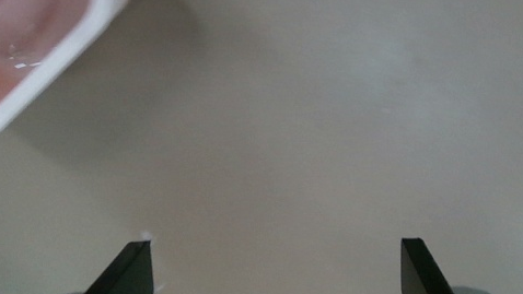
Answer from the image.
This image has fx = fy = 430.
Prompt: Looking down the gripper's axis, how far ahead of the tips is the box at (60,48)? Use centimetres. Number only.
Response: 18.3

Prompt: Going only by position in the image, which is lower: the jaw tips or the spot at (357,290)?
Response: the spot at (357,290)

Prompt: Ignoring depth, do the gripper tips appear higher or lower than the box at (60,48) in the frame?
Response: lower

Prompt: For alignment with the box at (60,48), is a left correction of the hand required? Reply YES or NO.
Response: YES

